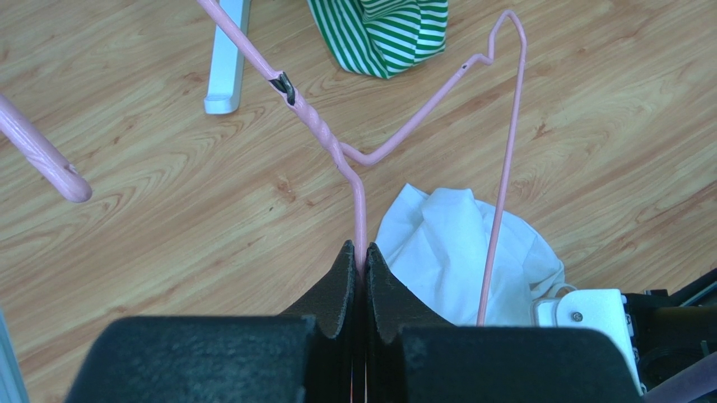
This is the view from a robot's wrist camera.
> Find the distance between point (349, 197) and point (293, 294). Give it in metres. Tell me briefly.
The direct distance between point (349, 197) and point (293, 294) works out to 0.115 metres.
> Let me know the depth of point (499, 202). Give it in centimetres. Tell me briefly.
Point (499, 202) appears at a camera distance of 36.4 centimetres.
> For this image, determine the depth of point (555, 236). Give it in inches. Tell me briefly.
Looking through the camera, point (555, 236) is about 14.5 inches away.
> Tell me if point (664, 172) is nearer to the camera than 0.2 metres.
Nope
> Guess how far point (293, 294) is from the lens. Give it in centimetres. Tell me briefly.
The camera is separated from point (293, 294) by 36.9 centimetres.
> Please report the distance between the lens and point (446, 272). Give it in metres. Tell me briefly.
Looking through the camera, point (446, 272) is about 0.322 metres away.
